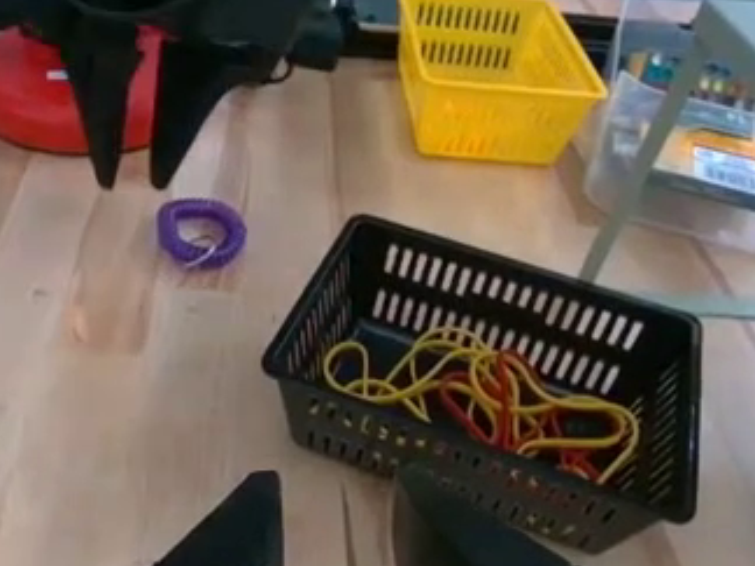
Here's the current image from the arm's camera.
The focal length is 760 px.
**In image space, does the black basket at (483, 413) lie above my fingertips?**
yes

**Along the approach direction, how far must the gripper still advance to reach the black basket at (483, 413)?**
0.21 meters

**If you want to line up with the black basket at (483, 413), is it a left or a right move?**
right

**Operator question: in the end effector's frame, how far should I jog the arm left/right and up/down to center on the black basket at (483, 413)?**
right: 0.08 meters, down: 0.07 meters

